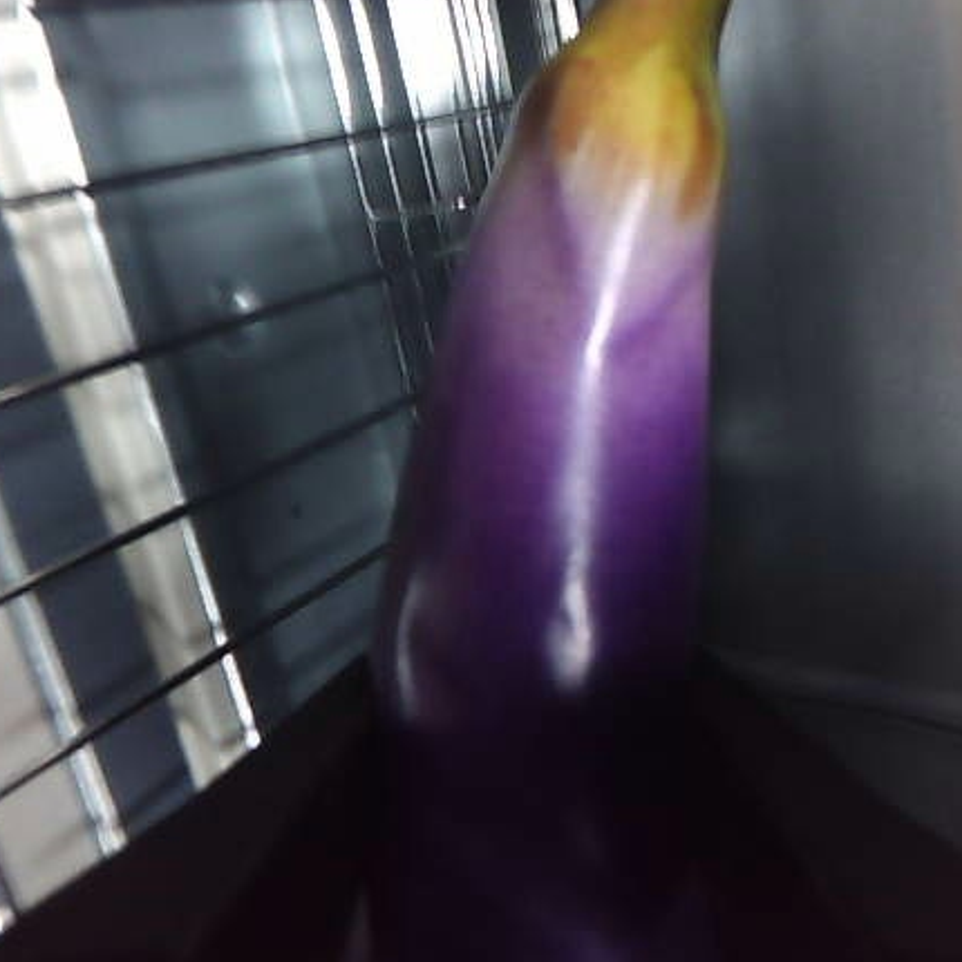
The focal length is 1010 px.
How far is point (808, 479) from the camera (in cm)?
29.6
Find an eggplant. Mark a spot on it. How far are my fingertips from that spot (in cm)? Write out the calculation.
Where the fingertips would meet: at (531, 686), depth ~ 12.3 cm
Eggplant: at (533, 643), depth ~ 9.1 cm
Ahead = object depth - fingertip depth = 9.1 - 12.3 = -3.2 cm
Right of the fingertips ~ 0.0 cm
Down from the fingertips ~ -1.2 cm
Total distance = sqrt(ahead**2 + right**2 + down**2) = sqrt((-3.2)**2 + 0.0**2 + (-1.2)**2) = 3.4 cm
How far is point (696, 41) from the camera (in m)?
0.100
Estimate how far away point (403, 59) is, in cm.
25.2
